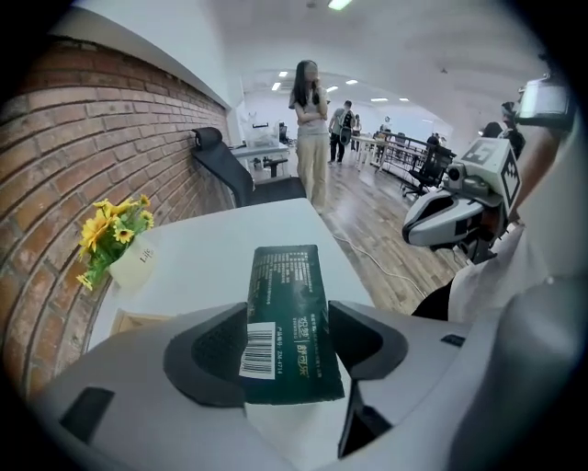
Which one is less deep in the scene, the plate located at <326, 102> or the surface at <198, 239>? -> no plate in this image
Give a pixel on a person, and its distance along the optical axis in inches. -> <311, 120>, 46.1 inches
